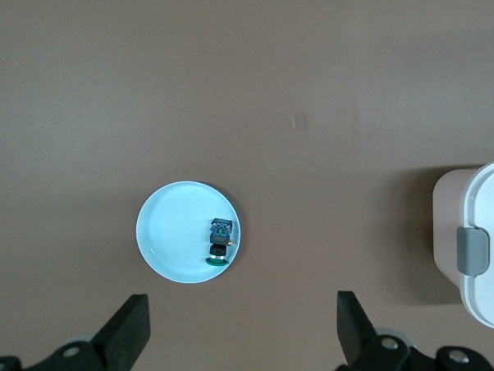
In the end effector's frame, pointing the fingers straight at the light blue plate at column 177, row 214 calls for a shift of 148 mm to the left and 40 mm down.
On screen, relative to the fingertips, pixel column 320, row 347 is lower.
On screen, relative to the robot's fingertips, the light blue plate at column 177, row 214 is higher.
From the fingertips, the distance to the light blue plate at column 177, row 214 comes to 434 mm.
